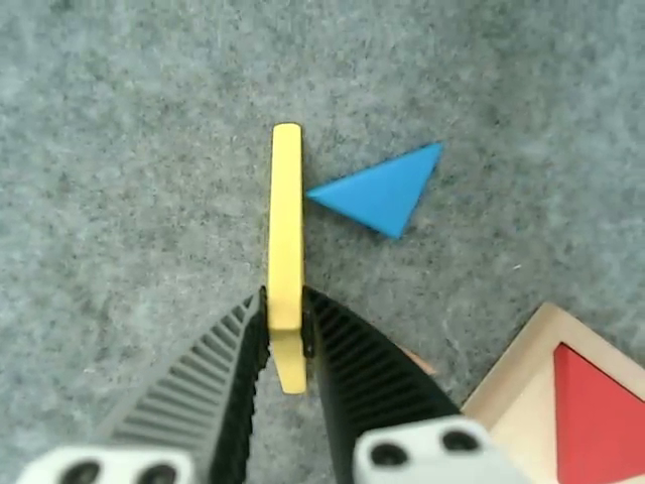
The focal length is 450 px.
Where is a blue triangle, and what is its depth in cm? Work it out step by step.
Pixel: (381, 191)
Edges: (373, 166), (399, 237)
Apparent size = √((399 - 373)² + (237 - 166)²) = 76 px
Actual size ≈ 2.3 cm
Depth = focal length · actual size / apparent size = 450 · 2.3 / 76 = 13.6 cm
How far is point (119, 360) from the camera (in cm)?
14.4
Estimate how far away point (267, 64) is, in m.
0.125
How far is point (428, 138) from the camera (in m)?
0.133
